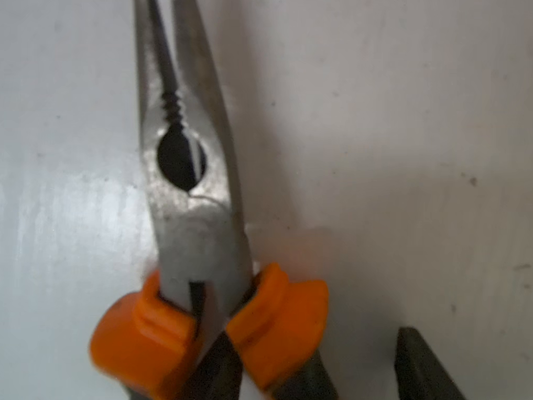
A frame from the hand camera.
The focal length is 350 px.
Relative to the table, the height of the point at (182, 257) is 16 mm.
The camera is 87 mm above the table.
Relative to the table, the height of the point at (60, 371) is 0 mm.
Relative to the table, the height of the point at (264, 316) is 17 mm.
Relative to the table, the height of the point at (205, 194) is 16 mm.
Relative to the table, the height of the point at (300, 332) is 18 mm.
